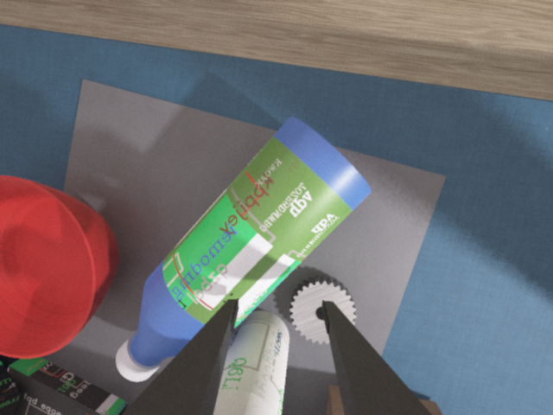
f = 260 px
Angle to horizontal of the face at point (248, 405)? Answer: 90 deg
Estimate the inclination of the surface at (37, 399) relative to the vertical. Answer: 90 deg
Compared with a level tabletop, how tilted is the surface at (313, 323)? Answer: 0 deg
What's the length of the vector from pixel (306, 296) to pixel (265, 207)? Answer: 90 mm
